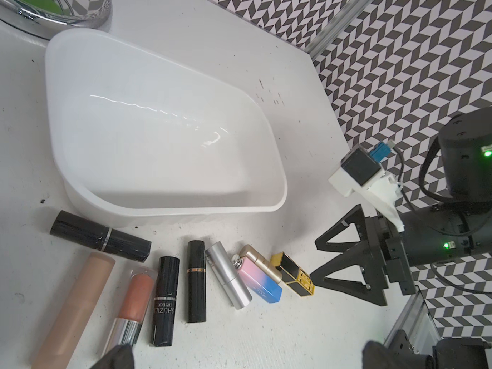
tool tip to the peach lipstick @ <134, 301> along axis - 9.4 centimeters
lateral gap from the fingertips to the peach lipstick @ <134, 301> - 9.0 centimeters to the left
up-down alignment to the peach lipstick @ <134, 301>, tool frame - 7.5 centimeters down
